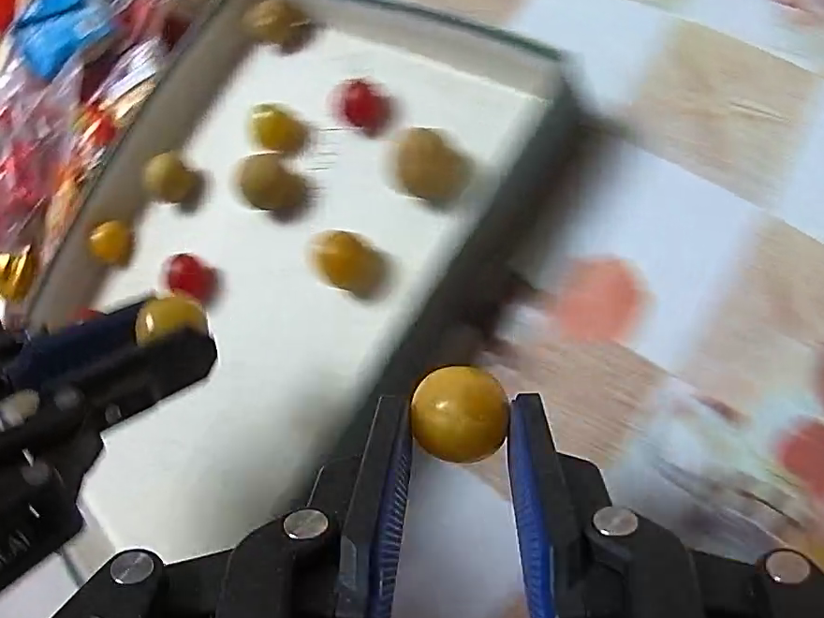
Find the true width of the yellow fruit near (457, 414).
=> 21 millimeters.
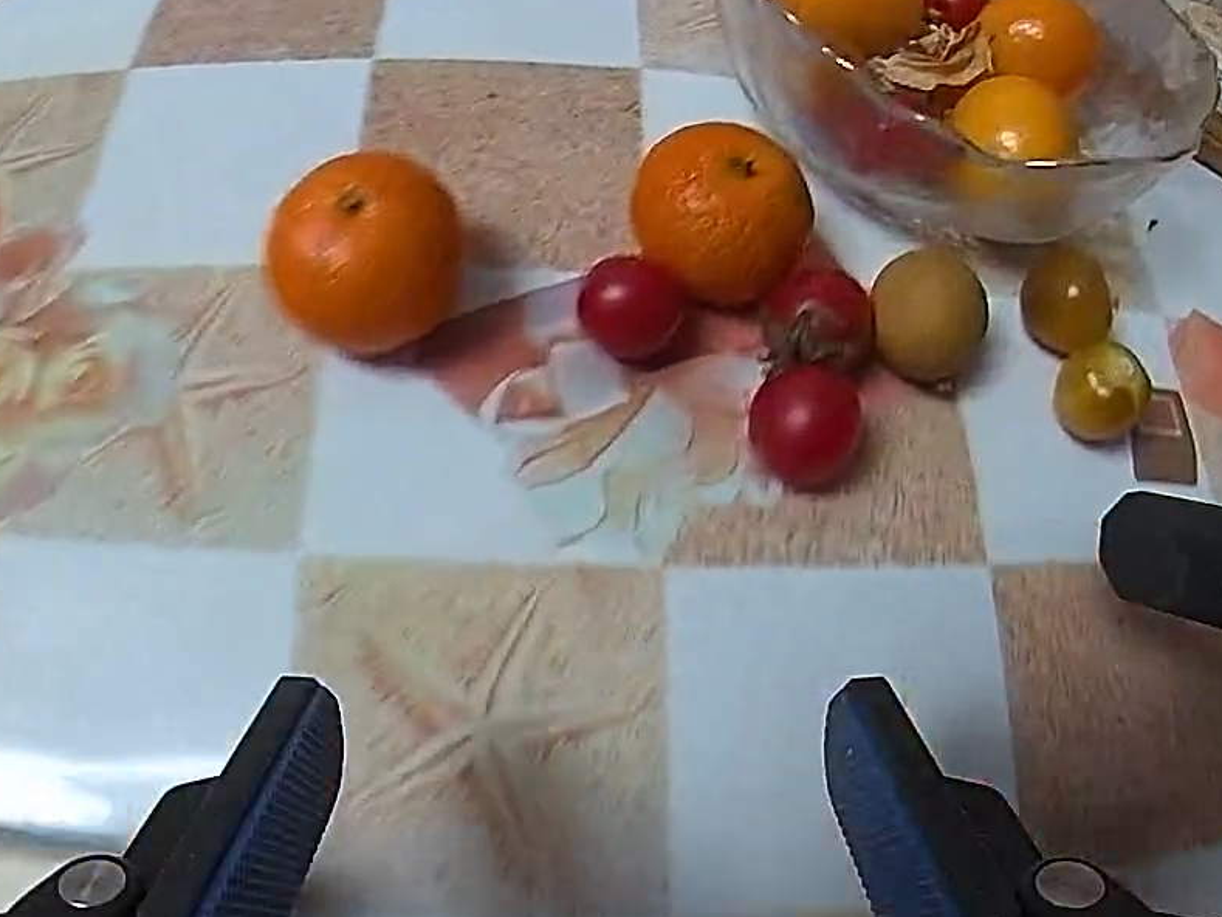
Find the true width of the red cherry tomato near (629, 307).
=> 21 millimeters.
